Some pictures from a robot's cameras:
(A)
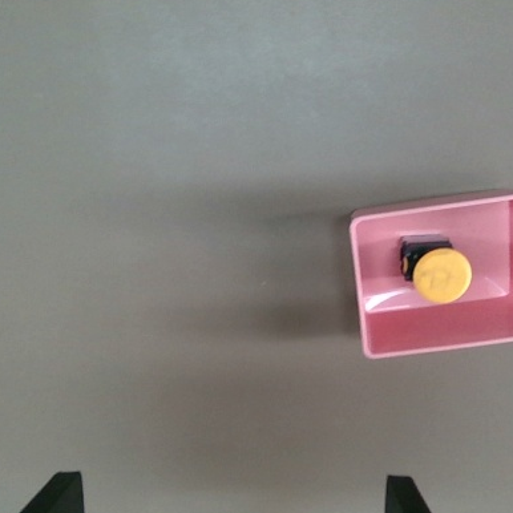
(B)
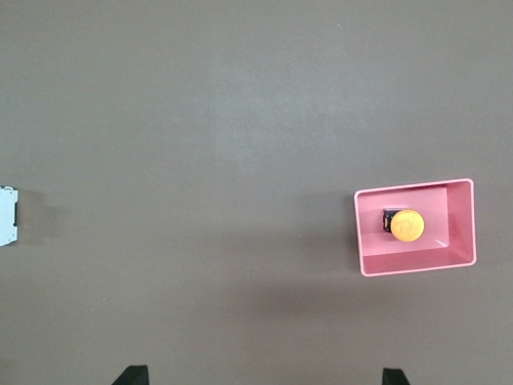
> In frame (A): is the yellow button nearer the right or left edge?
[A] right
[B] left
[A]
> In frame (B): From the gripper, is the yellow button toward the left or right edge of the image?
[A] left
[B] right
[B]
